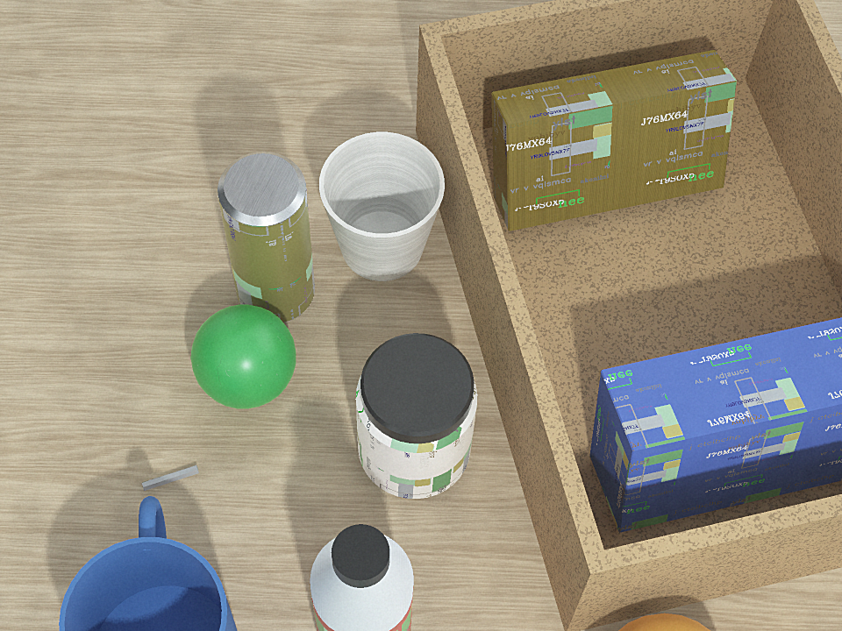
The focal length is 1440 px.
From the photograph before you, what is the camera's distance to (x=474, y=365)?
96.0 cm

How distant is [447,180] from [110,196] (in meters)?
0.244

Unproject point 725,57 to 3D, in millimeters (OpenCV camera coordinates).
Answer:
(220, -186, 1040)

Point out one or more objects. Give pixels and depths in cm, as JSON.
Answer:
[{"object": "bottle", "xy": [362, 583], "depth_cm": 73.5}, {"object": "box", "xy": [611, 138], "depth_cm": 95.7}]

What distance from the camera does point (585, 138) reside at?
0.951 metres

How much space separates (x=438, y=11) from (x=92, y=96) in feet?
0.874

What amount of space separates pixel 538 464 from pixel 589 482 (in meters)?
0.080

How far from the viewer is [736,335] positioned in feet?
3.186

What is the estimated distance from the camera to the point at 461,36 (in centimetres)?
94.3

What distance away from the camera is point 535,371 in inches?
32.50

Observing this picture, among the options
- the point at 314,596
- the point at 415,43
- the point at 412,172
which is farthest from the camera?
the point at 415,43

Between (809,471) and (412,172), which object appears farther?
(412,172)

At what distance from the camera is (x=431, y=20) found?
3.588ft

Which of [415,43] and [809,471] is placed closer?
[809,471]

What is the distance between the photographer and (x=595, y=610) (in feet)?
2.765

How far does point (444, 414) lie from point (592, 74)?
27.3 cm

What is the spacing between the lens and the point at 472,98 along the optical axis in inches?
39.68

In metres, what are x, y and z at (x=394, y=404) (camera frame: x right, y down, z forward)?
(-0.015, 0.051, 0.834)
